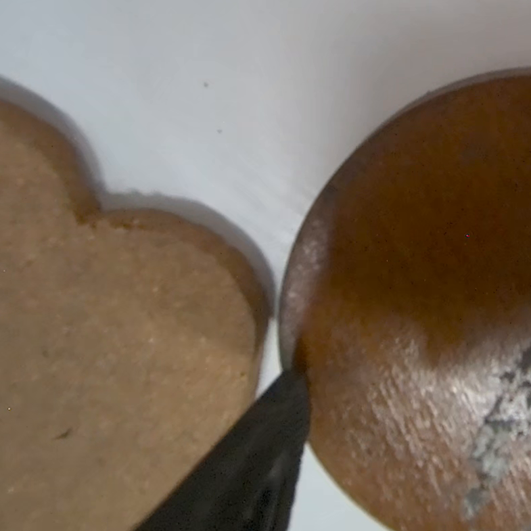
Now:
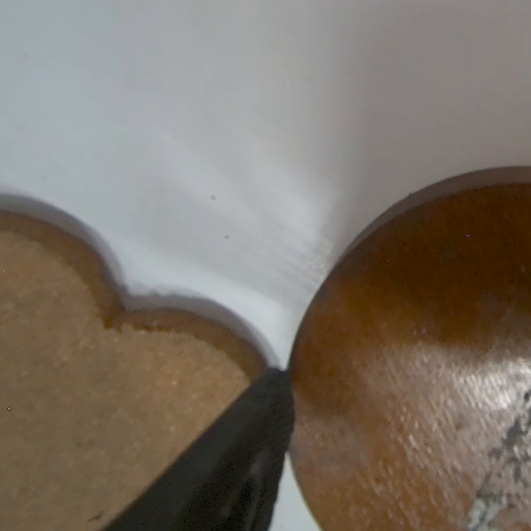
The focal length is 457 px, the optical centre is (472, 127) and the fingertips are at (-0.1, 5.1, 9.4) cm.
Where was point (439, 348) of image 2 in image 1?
[455, 261]
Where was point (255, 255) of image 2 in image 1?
[248, 156]
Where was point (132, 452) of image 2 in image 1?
[106, 364]
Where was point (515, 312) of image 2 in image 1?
out of view
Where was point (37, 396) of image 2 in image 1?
out of view
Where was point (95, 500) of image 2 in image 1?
[63, 416]
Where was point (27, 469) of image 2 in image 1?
out of view
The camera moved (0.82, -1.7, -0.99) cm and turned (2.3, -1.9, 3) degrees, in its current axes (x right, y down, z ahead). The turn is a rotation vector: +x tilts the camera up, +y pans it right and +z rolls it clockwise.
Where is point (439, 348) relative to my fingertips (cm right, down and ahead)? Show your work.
Same point in image 1: (455, 261)
Lens distortion: small, but non-square pixels can throw off triangulation
Depth by eye ≈ 10.0 cm
Right of the camera ≈ -0.7 cm
Down from the camera ≈ 4.5 cm
Offset = (right, down, depth) - fingertips = (-0.7, 4.5, 10.0) - (-0.1, 5.1, 9.4) = (-0.6, -0.6, 0.6) cm
Is that point where the fingertips would close? maybe
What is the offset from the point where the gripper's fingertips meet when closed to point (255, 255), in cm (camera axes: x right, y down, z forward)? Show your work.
Same point in image 1: (248, 156)
Lens distortion: small, but non-square pixels can throw off triangulation
Depth by eye ≈ 10.8 cm
Right of the camera ≈ -5.1 cm
Down from the camera ≈ 2.8 cm
Offset = (right, down, depth) - fingertips = (-5.1, 2.8, 10.8) - (-0.1, 5.1, 9.4) = (-5.0, -2.3, 1.4) cm
Is that point where the fingertips would close? no
